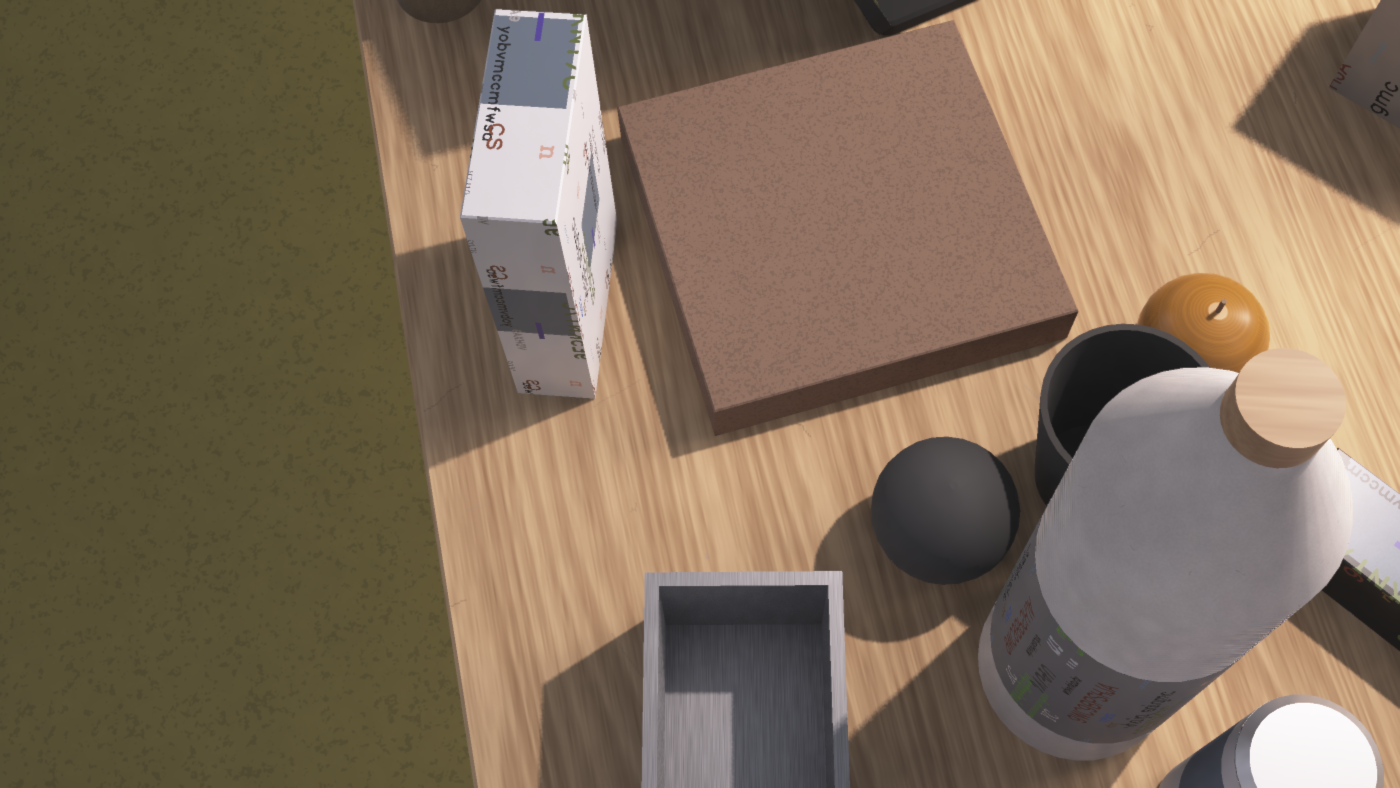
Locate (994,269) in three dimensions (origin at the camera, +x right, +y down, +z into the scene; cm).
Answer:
(14.2, -6.0, 77.0)

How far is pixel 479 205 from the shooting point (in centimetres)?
62.5

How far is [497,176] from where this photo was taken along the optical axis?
0.630 meters

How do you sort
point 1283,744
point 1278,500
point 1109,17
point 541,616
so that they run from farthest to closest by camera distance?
point 1109,17 → point 541,616 → point 1283,744 → point 1278,500

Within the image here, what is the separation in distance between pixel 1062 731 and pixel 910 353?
0.622 ft

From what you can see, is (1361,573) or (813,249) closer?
(1361,573)

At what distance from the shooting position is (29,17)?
6.275 ft

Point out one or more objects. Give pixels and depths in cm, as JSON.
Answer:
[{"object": "bottle", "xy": [1169, 551], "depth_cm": 48.5}]

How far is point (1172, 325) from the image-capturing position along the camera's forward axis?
73.6 cm

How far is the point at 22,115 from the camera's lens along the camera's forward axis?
1858 millimetres

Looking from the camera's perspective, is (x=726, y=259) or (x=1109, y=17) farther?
(x=1109, y=17)

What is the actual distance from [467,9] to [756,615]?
377mm

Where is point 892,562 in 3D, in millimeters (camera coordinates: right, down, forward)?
(90, 79, 747)

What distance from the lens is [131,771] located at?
5.110ft

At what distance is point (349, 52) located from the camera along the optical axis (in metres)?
1.881

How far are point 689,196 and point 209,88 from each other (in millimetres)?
1244

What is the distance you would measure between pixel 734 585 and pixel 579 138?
19.9 cm

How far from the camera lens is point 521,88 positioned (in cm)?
64.6
